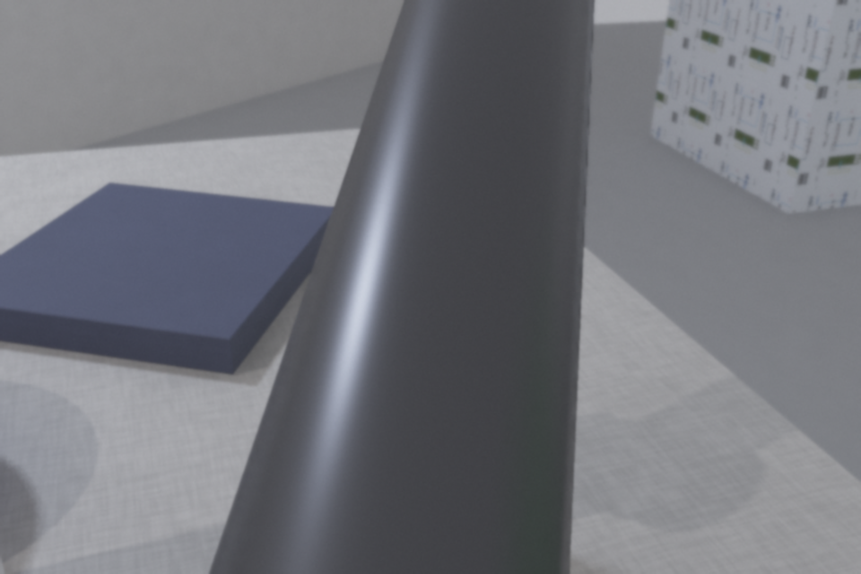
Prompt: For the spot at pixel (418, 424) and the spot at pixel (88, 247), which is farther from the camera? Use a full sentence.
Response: Of the spot at pixel (418, 424) and the spot at pixel (88, 247), the more remote from the camera is the spot at pixel (88, 247).

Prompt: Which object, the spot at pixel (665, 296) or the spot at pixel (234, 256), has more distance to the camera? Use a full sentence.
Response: Of the spot at pixel (665, 296) and the spot at pixel (234, 256), the one farther from the camera is the spot at pixel (665, 296).

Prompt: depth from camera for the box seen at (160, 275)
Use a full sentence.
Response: The distance from the camera to the box seen at (160, 275) comes out to 63.3 cm.

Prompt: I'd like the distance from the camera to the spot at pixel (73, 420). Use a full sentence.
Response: The spot at pixel (73, 420) appears at a camera distance of 52.6 cm.

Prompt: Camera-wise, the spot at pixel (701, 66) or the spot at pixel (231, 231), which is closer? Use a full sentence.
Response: Between the spot at pixel (231, 231) and the spot at pixel (701, 66), the nearer to the camera turns out to be the spot at pixel (231, 231).

